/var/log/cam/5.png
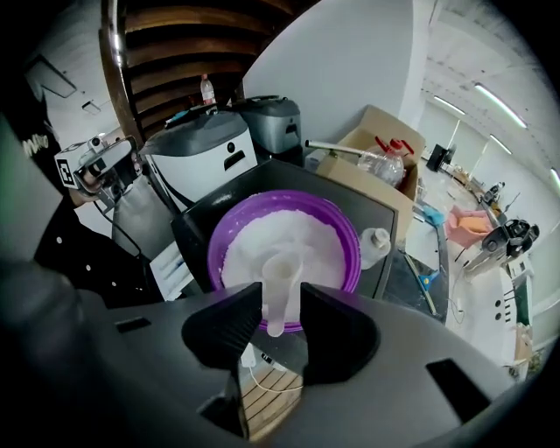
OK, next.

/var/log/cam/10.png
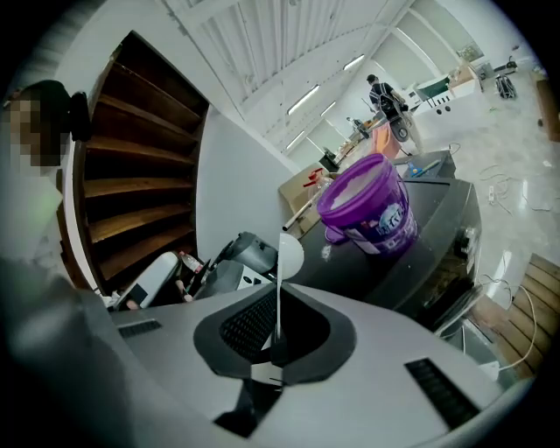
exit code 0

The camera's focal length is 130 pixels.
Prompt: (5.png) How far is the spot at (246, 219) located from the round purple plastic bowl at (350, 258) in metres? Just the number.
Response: 0.145

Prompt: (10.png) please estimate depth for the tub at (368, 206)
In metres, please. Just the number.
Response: 0.166

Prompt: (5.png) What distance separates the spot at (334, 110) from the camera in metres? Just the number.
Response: 0.945

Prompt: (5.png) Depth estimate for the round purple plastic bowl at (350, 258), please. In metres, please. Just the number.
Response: 0.134

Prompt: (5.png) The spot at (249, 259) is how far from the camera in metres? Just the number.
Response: 0.166

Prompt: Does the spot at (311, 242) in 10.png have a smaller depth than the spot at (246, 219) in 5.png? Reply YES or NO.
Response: NO.

